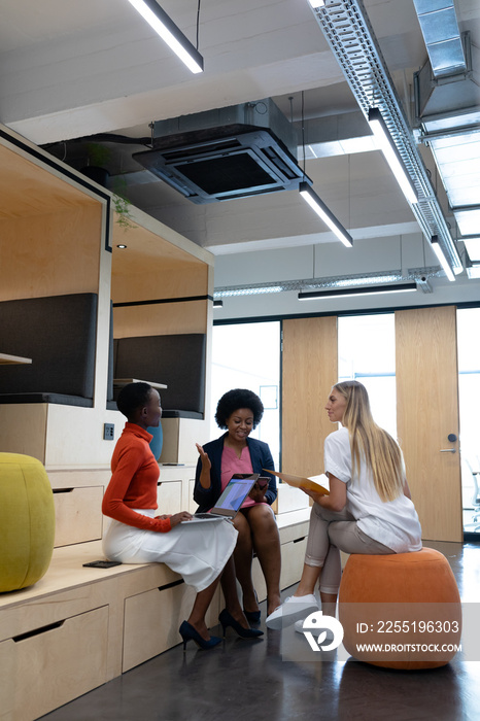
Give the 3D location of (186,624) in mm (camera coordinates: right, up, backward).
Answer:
(-246, -1227, -2980)

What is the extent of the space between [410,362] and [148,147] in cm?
427

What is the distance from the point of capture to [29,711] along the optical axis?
2168 mm

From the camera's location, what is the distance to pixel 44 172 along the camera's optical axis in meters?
4.37

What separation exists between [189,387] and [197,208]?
1.95 meters

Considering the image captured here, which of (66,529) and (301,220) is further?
(301,220)

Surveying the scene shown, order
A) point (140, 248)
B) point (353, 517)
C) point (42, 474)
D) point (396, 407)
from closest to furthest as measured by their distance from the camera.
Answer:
point (42, 474)
point (353, 517)
point (140, 248)
point (396, 407)

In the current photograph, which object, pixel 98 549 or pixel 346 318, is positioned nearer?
pixel 98 549

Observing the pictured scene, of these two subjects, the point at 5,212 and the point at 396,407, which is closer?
the point at 5,212

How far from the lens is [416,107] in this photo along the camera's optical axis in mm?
4078

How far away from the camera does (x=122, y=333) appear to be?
6.91 m

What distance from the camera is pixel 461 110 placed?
3887mm

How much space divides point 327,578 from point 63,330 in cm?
264

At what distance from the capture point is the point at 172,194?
666cm

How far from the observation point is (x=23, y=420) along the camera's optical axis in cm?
406

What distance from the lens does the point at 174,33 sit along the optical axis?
2885 millimetres

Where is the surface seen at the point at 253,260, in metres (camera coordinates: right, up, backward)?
(0.20, 1.41, -9.01)

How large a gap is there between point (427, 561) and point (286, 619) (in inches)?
36.1

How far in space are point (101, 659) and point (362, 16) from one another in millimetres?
3028

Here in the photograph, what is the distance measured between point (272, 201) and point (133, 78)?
9.17 feet

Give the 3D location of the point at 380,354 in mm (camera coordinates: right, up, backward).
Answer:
(1922, 77, -8773)

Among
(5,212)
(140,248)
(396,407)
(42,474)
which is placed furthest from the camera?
(396,407)

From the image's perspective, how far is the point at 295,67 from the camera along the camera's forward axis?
365cm
